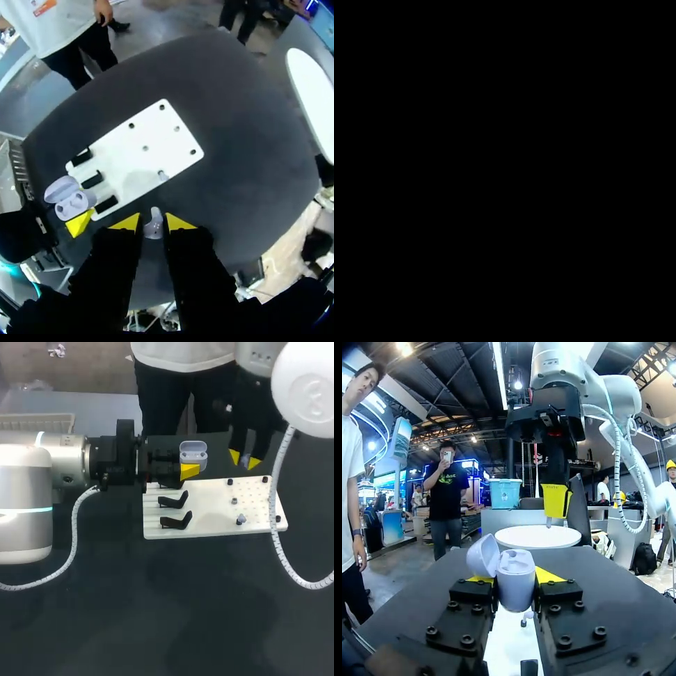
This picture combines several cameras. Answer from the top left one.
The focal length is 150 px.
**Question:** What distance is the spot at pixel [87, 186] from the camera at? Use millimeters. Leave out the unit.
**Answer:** 281

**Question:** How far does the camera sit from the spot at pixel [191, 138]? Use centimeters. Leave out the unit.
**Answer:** 30.9

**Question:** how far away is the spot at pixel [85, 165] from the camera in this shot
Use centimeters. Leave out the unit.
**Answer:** 30.6

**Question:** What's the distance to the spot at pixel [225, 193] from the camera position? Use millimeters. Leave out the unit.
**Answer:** 308

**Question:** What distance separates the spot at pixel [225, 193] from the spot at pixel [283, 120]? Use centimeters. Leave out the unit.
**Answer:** 27.9

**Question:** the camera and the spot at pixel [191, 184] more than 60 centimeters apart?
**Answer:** No.

